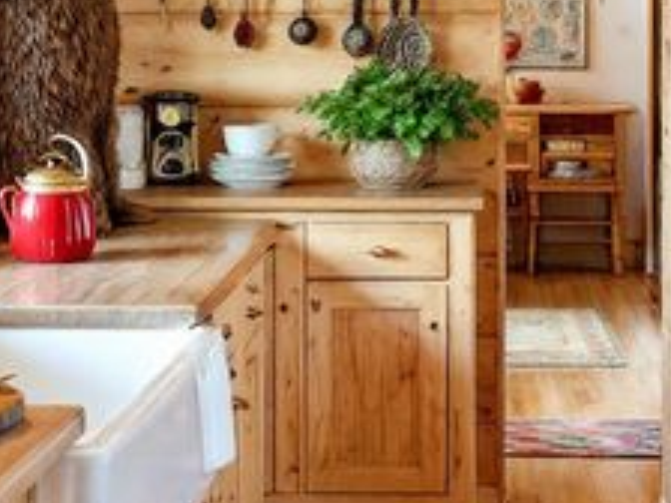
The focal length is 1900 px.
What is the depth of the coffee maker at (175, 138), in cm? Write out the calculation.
Edges: (170, 90), (173, 185)
Physical span ≈ 25.5 cm
Span in pixels = √((173 - 170)² + (185 - 90)²) = 95 px
Distance = focal length · physical span / span in pixels = 1900 · 25.5 / 95 = 510.0 cm
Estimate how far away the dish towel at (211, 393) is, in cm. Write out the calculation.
Edges: (207, 326), (222, 472)
Physical span ≈ 23.9 cm
Span in pixels = √((222 - 207)² + (472 - 326)²) = 147 px
Distance = focal length · physical span / span in pixels = 1900 · 23.9 / 147 = 308.9 cm
